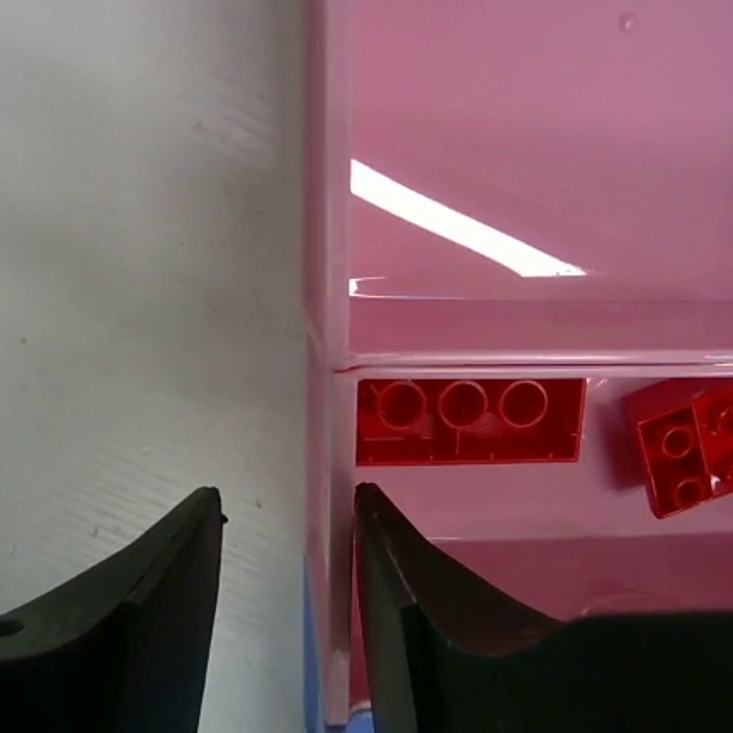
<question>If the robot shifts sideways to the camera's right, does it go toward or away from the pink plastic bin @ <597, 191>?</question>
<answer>toward</answer>
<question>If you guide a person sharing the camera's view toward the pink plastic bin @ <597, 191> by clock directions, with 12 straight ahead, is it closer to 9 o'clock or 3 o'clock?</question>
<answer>3 o'clock</answer>
